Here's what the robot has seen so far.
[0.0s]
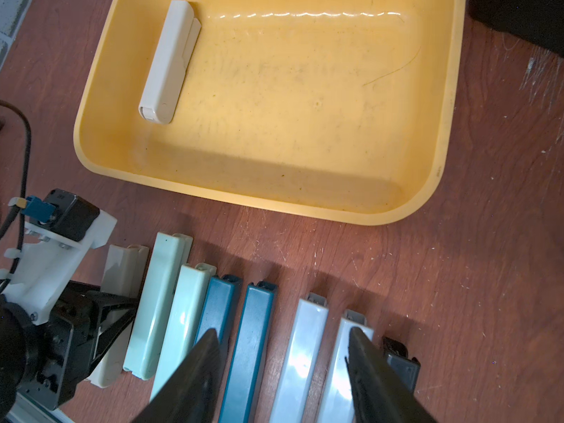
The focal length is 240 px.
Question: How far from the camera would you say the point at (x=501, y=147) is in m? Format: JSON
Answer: {"answer_m": 0.218}

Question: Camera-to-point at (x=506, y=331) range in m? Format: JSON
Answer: {"answer_m": 0.199}

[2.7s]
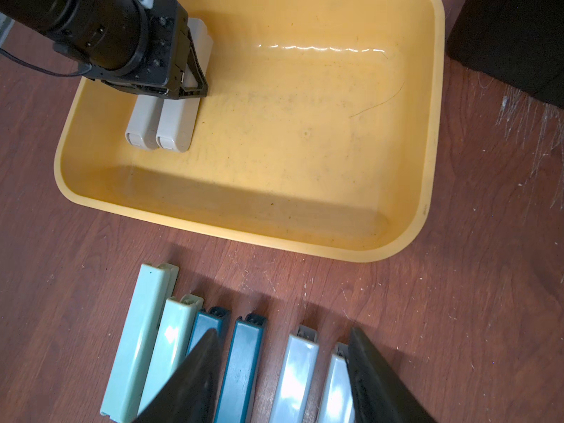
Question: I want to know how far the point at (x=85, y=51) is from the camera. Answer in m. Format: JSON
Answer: {"answer_m": 0.184}

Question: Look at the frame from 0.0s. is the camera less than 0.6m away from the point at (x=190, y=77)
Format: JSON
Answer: {"answer": true}

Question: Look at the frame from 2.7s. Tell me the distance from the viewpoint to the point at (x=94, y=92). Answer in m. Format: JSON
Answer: {"answer_m": 0.266}

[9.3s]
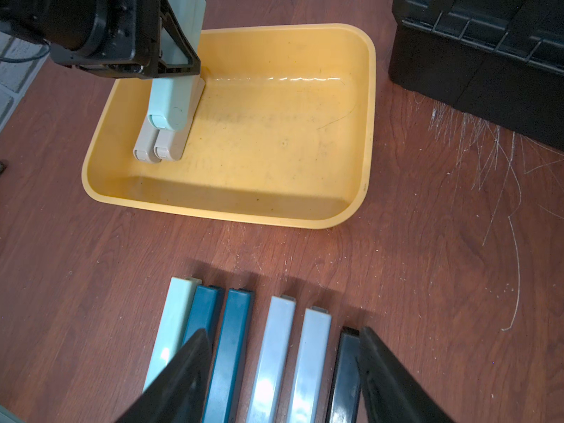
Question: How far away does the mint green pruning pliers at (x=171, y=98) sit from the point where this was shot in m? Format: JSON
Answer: {"answer_m": 0.247}

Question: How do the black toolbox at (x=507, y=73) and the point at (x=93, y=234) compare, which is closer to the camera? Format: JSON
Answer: {"answer": "black toolbox at (x=507, y=73)"}

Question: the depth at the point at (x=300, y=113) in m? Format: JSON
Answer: {"answer_m": 0.348}

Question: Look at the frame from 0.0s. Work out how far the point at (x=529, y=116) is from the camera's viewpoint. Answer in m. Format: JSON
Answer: {"answer_m": 0.216}

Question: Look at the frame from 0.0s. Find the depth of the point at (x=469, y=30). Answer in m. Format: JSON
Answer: {"answer_m": 0.239}

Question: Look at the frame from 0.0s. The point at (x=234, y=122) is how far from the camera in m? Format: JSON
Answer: {"answer_m": 0.284}

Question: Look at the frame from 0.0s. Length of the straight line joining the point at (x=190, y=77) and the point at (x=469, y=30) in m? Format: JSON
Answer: {"answer_m": 0.321}

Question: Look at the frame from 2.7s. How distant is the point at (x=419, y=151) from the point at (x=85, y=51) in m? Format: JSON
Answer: {"answer_m": 0.271}

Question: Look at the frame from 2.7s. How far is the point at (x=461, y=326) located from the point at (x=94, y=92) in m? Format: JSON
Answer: {"answer_m": 0.434}

